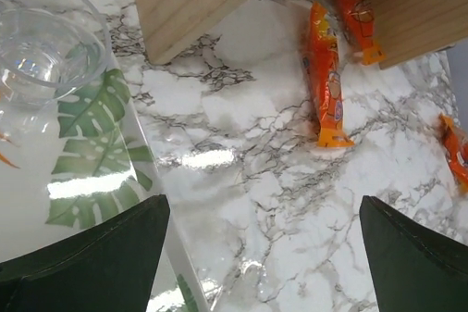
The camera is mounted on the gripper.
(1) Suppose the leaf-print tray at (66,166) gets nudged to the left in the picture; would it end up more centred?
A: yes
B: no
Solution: B
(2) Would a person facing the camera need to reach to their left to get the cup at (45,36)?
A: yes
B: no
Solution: B
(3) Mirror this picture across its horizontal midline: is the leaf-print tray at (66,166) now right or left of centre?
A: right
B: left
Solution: B
